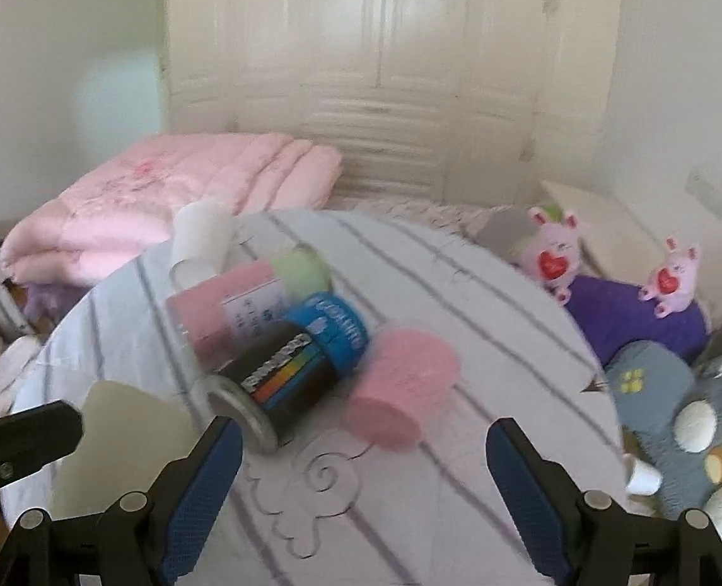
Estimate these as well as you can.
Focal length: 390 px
greater camera distance (the cup at 118,446, the surface at 671,498) = surface at 671,498
greater camera distance (the surface at 623,298, the surface at 597,54) = surface at 597,54
greater camera distance (the surface at 187,283, the surface at 99,94) = surface at 99,94
greater camera distance (the surface at 470,503, the surface at 529,523) = surface at 470,503
true distance the cup at 118,446 to the surface at 470,503 (millimetres) = 210
